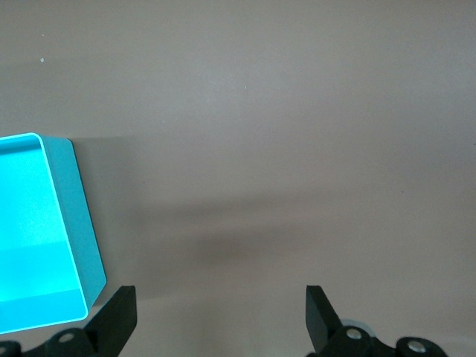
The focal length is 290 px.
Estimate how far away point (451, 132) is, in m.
0.569
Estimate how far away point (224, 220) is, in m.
0.584
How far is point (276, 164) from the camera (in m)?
0.567
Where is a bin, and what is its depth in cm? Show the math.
Pixel: (82, 231)
Edge pixels: (53, 137), (53, 324)
Size in the image = 324 - 137 = 187 px
Physical size ≈ 33.6 cm
Depth = focal length · physical size / size in the image = 290 · 33.6 / 187 = 52.1 cm
